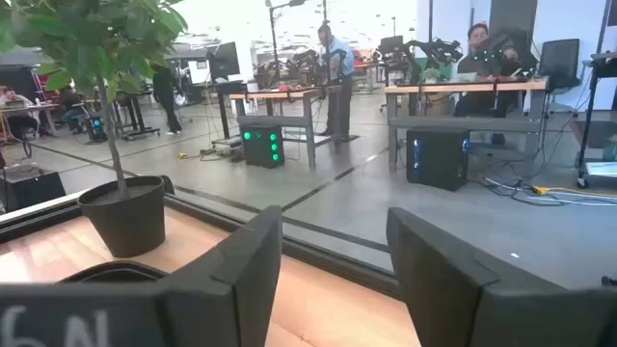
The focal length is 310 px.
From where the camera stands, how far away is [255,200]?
9.472 ft

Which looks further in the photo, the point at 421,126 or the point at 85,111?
the point at 85,111

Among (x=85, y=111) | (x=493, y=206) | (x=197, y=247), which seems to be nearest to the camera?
(x=197, y=247)

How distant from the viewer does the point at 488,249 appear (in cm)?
184.7

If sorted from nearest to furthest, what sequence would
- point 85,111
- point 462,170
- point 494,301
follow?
point 494,301
point 462,170
point 85,111

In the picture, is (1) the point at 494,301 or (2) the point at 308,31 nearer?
(1) the point at 494,301

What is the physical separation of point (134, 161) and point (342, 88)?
3.201 meters

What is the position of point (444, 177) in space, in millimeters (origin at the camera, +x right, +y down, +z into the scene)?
(1182, 35, 2677)

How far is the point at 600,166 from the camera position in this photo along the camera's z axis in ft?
8.557

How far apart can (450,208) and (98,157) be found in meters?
4.577

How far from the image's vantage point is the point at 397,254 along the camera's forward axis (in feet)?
0.336

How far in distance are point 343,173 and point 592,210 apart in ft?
6.554

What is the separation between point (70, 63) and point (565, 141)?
4651 millimetres

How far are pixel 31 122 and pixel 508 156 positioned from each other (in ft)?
21.105

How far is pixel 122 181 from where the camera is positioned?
1.590 feet

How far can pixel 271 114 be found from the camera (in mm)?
3996

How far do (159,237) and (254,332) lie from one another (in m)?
0.497

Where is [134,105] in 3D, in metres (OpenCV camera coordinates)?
(-3.209, -1.268, 5.782)

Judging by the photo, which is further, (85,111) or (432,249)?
(85,111)

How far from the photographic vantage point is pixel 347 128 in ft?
13.811

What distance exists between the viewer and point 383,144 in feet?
13.937

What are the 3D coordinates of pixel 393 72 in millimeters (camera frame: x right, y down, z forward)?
(874, -1018, 3148)

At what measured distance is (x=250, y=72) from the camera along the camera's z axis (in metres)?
4.071
